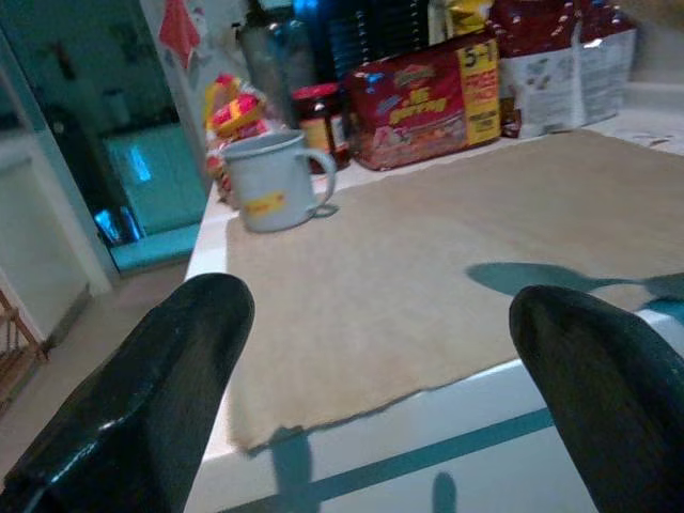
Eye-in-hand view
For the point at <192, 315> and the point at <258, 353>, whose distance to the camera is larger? the point at <258, 353>
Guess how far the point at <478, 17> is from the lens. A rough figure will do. 549 millimeters
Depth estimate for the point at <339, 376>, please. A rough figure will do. 214 millimeters
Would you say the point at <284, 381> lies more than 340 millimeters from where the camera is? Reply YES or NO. NO
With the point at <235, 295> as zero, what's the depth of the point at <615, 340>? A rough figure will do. -24 millimeters
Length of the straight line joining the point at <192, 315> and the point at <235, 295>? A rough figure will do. 18 millimeters
